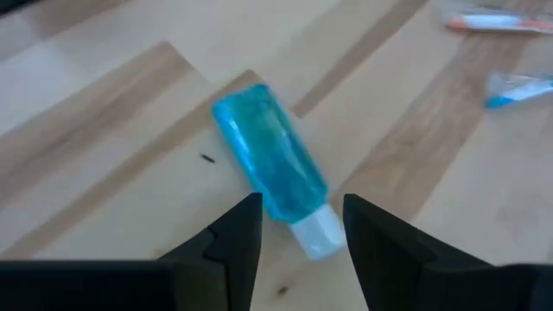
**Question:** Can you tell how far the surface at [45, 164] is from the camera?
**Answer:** 126mm

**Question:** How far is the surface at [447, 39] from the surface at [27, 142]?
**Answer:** 279mm

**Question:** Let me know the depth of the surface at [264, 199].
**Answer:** 135mm

